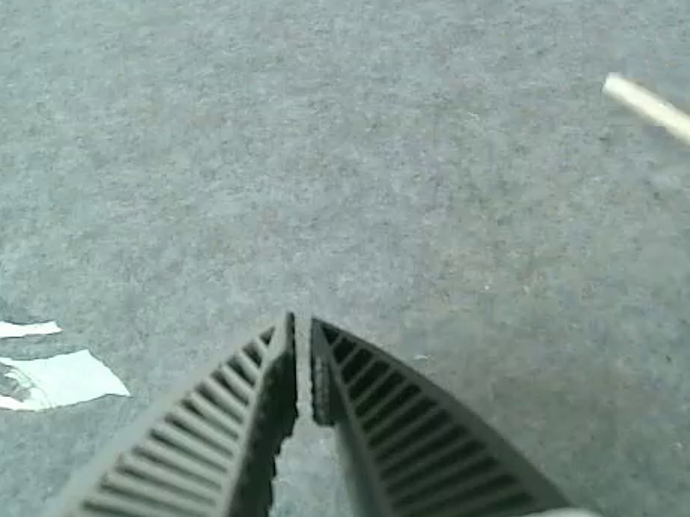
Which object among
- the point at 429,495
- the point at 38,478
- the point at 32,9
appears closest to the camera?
the point at 429,495

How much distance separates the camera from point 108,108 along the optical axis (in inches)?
9.39

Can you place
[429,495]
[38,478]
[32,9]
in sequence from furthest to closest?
[32,9] > [38,478] > [429,495]

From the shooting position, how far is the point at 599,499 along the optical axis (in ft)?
0.60

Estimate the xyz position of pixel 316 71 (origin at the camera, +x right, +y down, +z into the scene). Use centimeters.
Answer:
(-1.0, -6.4, 23.0)

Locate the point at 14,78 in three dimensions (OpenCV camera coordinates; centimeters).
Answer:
(-12.5, -6.8, 25.5)

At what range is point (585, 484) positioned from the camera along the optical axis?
0.603 feet

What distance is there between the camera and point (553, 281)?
20.5 centimetres

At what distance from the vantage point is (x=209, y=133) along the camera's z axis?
0.731 ft

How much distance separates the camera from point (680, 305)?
20.4 centimetres

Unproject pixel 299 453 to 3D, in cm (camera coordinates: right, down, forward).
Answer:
(-1.2, 5.1, 18.4)

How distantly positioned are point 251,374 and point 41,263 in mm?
133

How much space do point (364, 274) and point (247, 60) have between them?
88 mm

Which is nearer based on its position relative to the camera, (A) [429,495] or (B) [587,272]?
(A) [429,495]

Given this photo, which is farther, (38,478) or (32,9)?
(32,9)

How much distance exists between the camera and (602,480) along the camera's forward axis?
0.18m

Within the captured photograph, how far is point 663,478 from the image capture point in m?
0.18

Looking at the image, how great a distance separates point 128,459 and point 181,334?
0.338 feet

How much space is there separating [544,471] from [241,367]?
104 millimetres

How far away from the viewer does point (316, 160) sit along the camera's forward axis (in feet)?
0.71

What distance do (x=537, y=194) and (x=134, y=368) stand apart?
0.433 feet

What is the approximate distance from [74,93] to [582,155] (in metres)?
0.18

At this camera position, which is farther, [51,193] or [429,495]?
[51,193]
